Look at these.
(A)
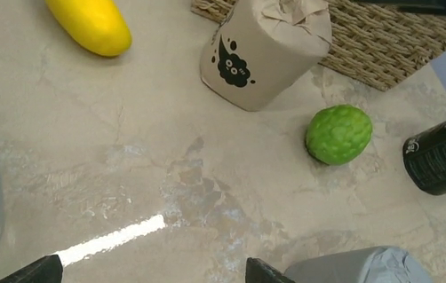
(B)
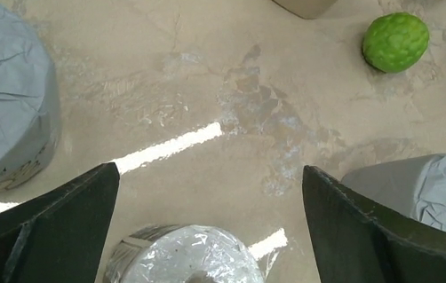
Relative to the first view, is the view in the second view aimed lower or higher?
lower

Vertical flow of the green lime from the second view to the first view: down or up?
down

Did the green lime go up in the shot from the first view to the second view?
yes

